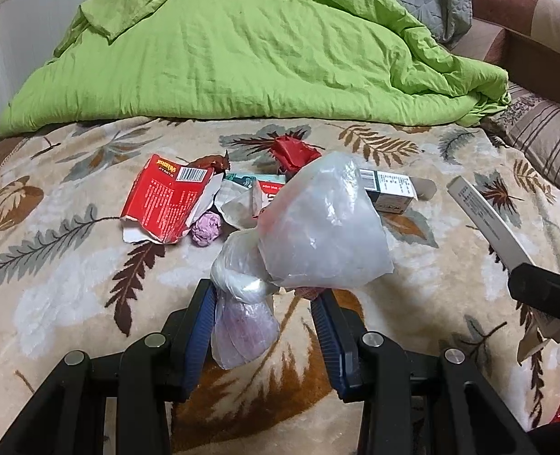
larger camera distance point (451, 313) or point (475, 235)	point (475, 235)
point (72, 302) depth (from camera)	0.177m
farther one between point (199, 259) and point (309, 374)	point (199, 259)
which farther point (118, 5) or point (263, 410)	point (118, 5)
